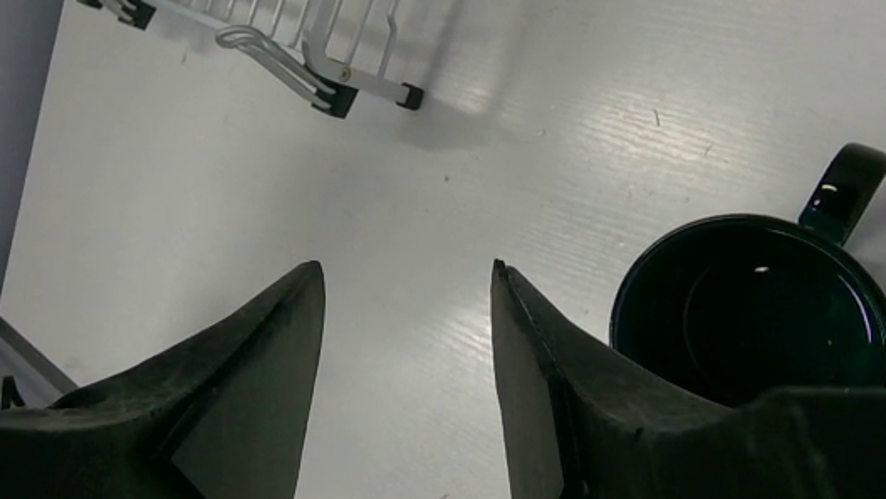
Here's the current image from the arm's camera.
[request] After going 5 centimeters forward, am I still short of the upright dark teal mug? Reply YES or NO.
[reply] YES.
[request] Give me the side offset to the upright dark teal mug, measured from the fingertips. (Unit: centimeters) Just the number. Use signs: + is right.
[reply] 14.9
